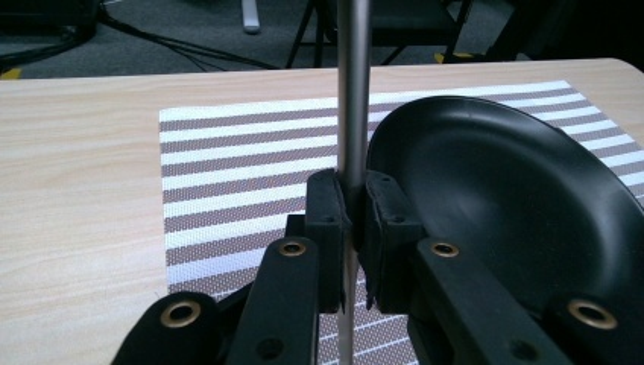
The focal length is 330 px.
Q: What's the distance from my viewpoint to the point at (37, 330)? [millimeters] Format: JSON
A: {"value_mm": 166}
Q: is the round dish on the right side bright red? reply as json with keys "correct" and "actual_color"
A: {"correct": false, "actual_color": "black"}
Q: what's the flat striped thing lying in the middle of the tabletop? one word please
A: placemat
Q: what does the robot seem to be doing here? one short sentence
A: the gripper is holding a thin metal rod upright over the table.
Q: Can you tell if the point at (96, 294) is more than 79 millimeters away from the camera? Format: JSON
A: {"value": true}
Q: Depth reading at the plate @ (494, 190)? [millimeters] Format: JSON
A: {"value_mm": 259}
